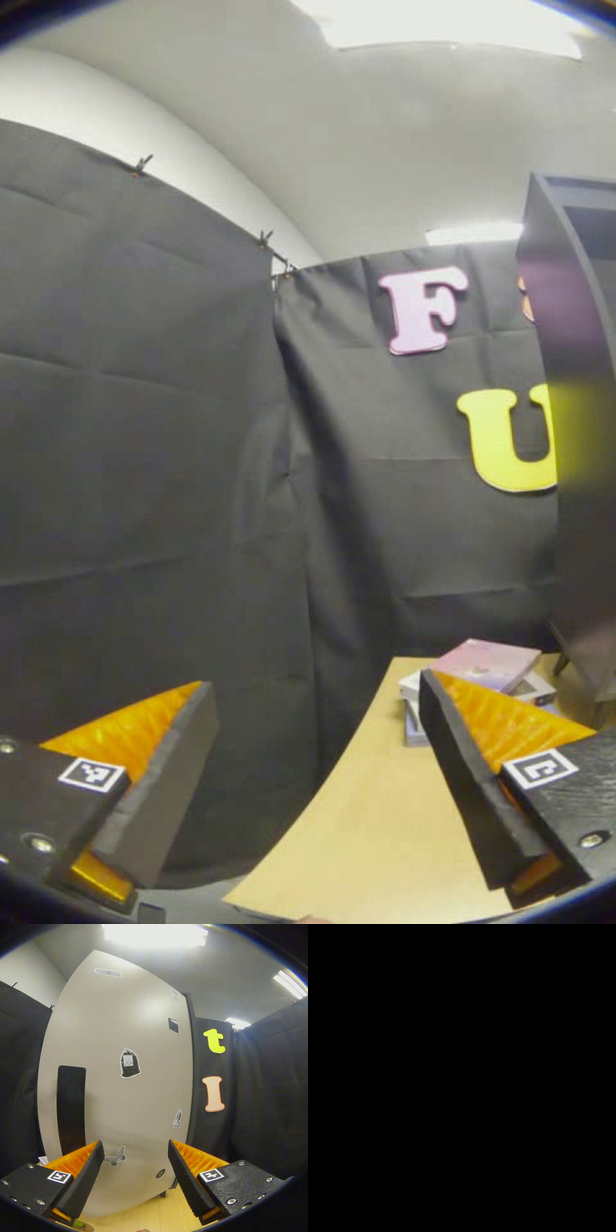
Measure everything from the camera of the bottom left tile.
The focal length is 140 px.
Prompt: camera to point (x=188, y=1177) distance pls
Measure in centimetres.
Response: 7.2 cm.

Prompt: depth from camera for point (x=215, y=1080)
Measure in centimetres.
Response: 88.8 cm.

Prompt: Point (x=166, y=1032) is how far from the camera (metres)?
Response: 0.271 m.

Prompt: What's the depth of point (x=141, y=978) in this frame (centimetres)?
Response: 22.9 cm.

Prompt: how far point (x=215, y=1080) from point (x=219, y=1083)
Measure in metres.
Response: 0.041 m.

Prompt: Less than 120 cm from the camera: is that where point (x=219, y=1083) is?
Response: Yes.

